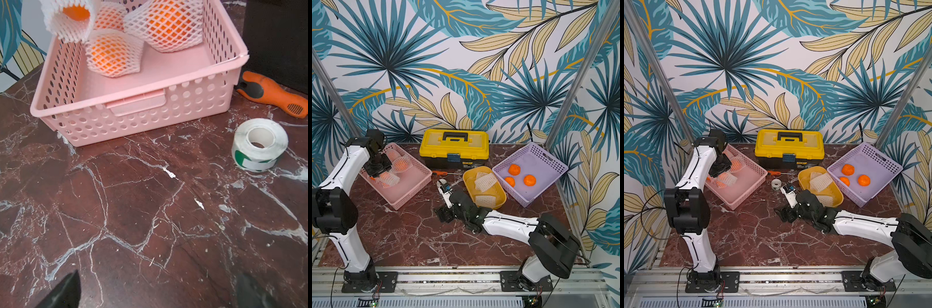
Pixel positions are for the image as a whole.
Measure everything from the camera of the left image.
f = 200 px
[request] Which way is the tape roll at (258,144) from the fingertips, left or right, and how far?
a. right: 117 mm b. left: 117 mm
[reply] a
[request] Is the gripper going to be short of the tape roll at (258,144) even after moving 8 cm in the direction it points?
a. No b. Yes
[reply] b
